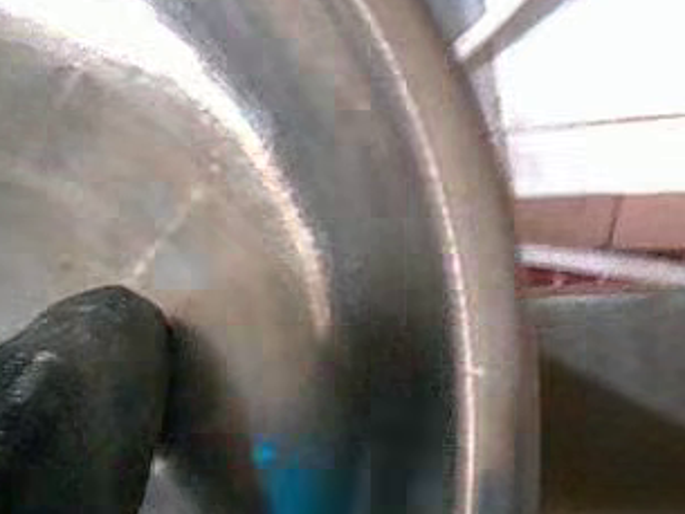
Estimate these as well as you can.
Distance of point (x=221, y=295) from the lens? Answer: 10.7 centimetres
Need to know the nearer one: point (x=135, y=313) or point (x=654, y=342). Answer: Point (x=135, y=313)
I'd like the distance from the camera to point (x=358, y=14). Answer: 8.2 centimetres
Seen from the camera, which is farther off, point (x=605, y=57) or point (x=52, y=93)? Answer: Point (x=605, y=57)
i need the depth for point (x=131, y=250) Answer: 11.2 centimetres
